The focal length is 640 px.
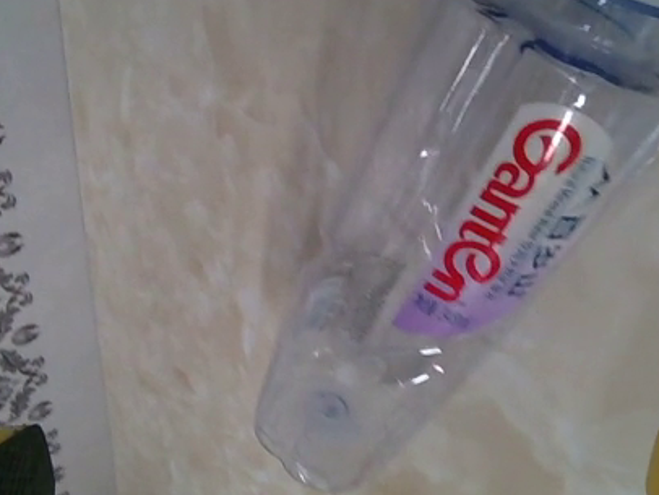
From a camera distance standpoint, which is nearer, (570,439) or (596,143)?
(596,143)

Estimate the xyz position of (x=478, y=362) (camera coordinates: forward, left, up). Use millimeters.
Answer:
(203, -47, -36)

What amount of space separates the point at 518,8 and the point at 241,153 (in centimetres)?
15.1

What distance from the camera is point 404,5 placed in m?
0.174

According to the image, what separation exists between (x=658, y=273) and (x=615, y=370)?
32mm

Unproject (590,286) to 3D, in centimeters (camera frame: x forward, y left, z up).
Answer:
(16.8, -6.9, -1.0)

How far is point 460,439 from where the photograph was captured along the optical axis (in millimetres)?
222

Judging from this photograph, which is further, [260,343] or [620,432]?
[260,343]

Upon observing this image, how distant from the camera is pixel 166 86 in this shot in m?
0.260

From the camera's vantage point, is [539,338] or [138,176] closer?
[539,338]

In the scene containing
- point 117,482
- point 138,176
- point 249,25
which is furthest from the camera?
point 117,482

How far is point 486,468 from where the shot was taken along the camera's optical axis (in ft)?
0.719

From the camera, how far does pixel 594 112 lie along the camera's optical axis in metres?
0.106

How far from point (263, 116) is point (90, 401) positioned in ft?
0.885

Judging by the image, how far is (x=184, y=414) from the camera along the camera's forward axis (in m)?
0.357

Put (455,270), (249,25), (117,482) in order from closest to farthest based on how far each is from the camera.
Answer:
(455,270), (249,25), (117,482)

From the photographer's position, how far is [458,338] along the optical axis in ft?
0.479

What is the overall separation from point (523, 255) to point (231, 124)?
146 millimetres

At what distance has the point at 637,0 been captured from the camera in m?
0.101

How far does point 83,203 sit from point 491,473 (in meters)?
0.247

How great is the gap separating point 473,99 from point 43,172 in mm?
271

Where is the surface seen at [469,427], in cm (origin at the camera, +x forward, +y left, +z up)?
(21.7, -4.7, -6.0)

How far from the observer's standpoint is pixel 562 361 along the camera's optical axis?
7.20 inches
